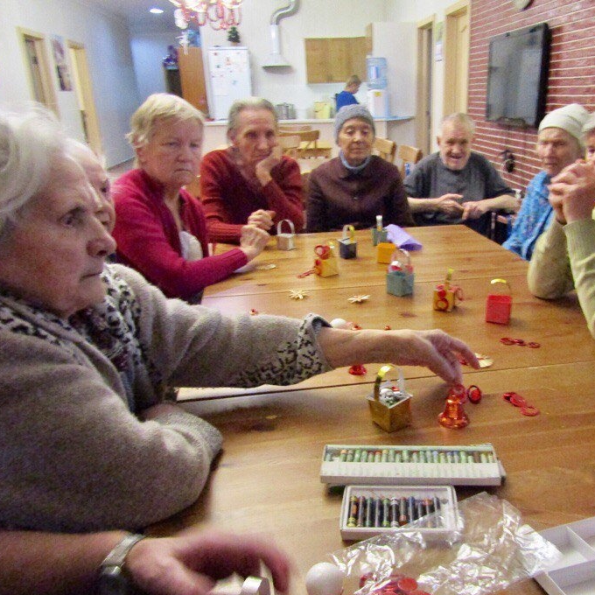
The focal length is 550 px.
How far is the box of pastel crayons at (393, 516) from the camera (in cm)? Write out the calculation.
Edge pixels: (340, 513), (458, 510)
Real span ≈ 16.3 cm
Apparent span = sqrt((458 - 340)^2 + (513 - 510)^2) = 118 px
Depth = focal length * real span / apparent span = 550 * 16.3 / 118 = 76.0 cm
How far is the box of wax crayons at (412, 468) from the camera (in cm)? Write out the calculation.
Edge pixels: (320, 466), (502, 466)
Real span ≈ 27.5 cm
Apparent span = 502 - 320 = 182 px
Depth = focal length * real span / apparent span = 550 * 27.5 / 182 = 83.1 cm
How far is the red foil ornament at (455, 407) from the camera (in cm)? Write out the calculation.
Edge pixels: (453, 387), (453, 429)
Real span ≈ 7.5 cm
Apparent span = 429 - 387 = 42 px
Depth = focal length * real span / apparent span = 550 * 7.5 / 42 = 98.2 cm
